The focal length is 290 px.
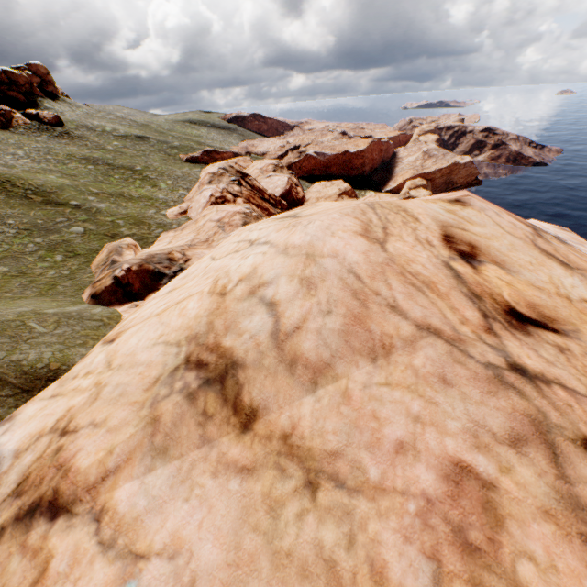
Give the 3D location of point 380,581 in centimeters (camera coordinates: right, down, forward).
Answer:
(64, 212, 216)

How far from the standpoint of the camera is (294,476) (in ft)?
9.07

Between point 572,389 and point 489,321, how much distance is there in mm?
1111

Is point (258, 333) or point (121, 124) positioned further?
point (121, 124)

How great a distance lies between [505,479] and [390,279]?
249 centimetres

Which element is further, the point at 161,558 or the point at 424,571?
the point at 161,558

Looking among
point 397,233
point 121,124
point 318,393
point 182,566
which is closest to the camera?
point 182,566

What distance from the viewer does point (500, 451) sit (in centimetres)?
270

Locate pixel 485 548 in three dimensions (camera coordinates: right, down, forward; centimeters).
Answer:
(147, 195, 224)

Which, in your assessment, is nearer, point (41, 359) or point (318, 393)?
point (318, 393)

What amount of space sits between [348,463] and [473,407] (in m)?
1.40

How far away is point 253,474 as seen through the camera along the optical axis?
9.34ft

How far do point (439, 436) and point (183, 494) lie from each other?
2522 mm

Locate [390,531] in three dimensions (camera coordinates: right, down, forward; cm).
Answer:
(77, 190, 235)

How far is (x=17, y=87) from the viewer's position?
58.1 m

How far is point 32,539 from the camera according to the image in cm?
282

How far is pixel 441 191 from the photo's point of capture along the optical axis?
75.1 metres

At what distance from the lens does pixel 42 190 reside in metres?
34.7

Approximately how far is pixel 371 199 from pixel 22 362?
160 ft

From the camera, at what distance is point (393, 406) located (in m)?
3.05

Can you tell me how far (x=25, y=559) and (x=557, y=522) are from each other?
4651 millimetres

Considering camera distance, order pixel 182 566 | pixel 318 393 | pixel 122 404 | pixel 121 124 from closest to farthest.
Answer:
pixel 182 566
pixel 318 393
pixel 122 404
pixel 121 124

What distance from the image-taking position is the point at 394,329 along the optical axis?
11.9 feet
